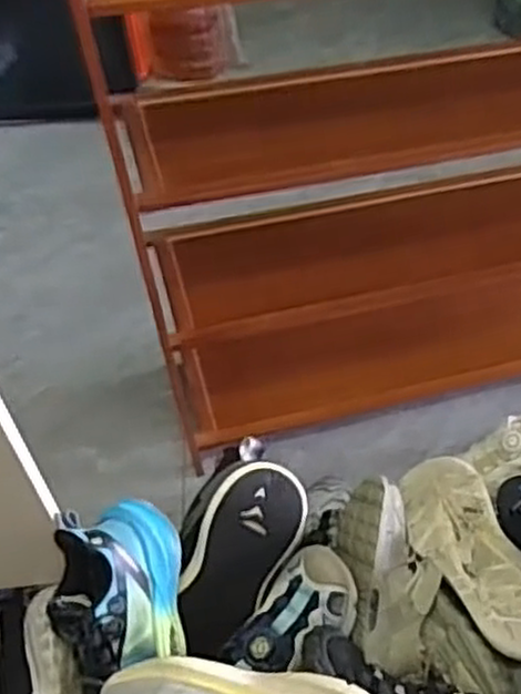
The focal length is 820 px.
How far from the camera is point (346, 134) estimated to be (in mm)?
1100

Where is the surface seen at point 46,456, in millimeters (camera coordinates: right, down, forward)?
(-280, 151, 1133)

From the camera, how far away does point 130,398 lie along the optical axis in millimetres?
1246

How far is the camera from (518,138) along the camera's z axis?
1.057 meters

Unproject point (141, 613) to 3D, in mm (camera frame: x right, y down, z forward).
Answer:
(-114, 258, 785)

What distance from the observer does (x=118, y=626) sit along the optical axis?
0.772 metres

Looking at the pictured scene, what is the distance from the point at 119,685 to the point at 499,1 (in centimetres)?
173.9

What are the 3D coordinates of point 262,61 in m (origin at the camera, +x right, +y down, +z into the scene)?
(0.017, -0.627, 1.973)

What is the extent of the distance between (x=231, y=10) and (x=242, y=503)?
1365 mm

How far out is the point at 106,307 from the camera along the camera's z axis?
4.605 feet

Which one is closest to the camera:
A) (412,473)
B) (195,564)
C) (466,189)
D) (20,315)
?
(195,564)

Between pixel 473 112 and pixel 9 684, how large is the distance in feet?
2.792

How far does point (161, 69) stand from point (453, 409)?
1.073 meters

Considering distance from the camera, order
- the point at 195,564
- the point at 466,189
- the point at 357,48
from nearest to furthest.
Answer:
1. the point at 195,564
2. the point at 466,189
3. the point at 357,48

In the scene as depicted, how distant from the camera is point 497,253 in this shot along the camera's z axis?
3.985ft

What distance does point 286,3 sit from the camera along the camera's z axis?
76.38 inches

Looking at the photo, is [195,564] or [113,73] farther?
[113,73]

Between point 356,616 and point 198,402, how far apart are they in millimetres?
420

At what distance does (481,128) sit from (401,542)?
1.812ft

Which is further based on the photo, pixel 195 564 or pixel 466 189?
pixel 466 189

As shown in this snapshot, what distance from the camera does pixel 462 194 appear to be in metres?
1.214

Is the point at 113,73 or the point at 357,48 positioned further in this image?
the point at 357,48

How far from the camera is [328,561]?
2.676 feet
